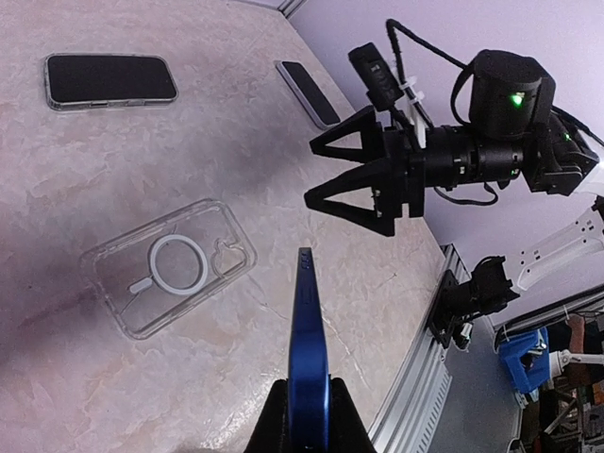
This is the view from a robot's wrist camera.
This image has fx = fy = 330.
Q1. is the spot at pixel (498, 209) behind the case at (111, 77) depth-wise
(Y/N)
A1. Y

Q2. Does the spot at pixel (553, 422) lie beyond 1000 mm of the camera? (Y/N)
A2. Y

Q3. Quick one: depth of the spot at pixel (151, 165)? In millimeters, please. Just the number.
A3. 296

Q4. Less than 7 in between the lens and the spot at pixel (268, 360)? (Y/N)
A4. N

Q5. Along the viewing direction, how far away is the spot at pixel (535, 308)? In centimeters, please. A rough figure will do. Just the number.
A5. 70

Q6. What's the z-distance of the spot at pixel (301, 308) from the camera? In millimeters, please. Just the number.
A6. 89

